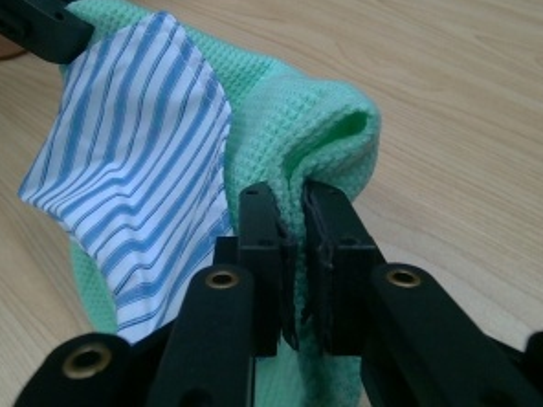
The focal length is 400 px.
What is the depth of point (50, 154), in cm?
14.3
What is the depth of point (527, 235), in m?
0.18
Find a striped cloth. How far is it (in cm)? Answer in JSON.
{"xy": [125, 178], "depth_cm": 13.4}
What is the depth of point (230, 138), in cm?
11.8
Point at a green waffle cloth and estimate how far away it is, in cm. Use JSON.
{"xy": [307, 120], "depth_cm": 9.6}
